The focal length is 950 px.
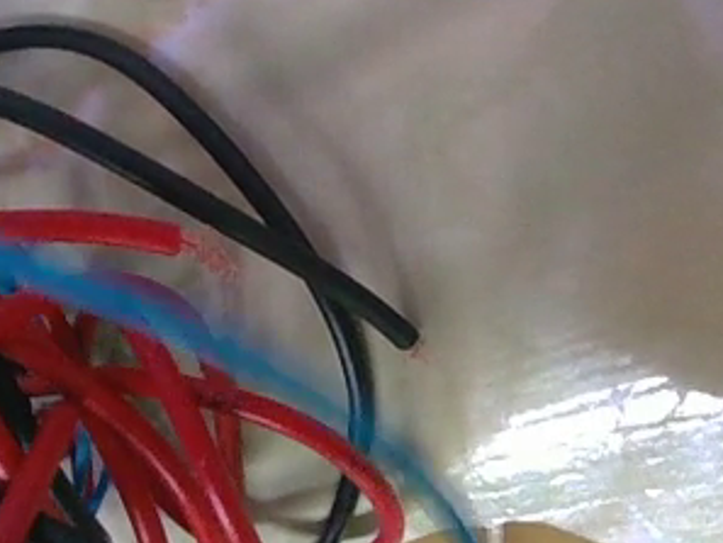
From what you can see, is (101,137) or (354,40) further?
(101,137)

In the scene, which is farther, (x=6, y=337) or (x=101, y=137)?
(x=101, y=137)

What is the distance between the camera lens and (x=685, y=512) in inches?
4.38

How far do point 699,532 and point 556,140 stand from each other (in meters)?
0.050

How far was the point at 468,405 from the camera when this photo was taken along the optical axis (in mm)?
121

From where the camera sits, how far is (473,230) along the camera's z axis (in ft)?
0.362

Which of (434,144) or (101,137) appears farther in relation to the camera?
(101,137)

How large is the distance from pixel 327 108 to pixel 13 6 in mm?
50

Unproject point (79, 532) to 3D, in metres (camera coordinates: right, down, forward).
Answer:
(-0.027, 0.025, 0.098)

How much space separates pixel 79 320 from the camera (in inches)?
5.12

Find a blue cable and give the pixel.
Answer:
[59,276]

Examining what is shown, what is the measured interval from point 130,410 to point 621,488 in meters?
0.060

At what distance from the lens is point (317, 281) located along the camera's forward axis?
120 millimetres

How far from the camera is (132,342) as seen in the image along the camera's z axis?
0.121m

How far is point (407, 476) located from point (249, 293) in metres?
0.033

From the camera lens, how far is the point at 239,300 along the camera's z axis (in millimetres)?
134

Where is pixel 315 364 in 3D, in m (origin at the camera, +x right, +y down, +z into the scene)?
(-0.006, 0.012, 0.132)

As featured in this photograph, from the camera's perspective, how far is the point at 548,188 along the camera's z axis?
103 millimetres
